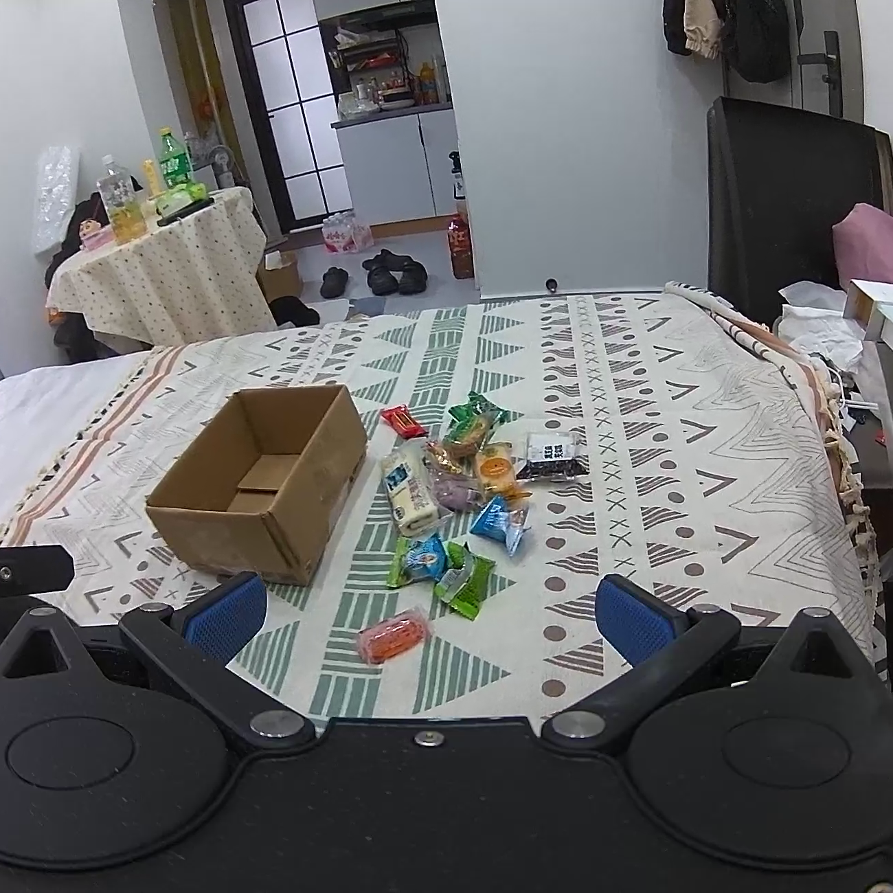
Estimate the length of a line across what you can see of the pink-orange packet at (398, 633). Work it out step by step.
Actual size ≈ 6.1 cm
Edges: (358, 653), (428, 620)
Apparent size = sqrt((428 - 358)^2 + (653 - 620)^2) = 77 px
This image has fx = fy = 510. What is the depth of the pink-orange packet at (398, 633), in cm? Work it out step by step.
Depth = focal length * actual size / apparent size = 510 * 6.1 / 77 = 40.4 cm
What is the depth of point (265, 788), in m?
0.045
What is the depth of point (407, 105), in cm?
241.2
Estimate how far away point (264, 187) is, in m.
3.119
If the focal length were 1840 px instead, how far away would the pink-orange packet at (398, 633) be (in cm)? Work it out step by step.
Depth = focal length * actual size / apparent size = 1840 * 6.1 / 77 = 145.8 cm
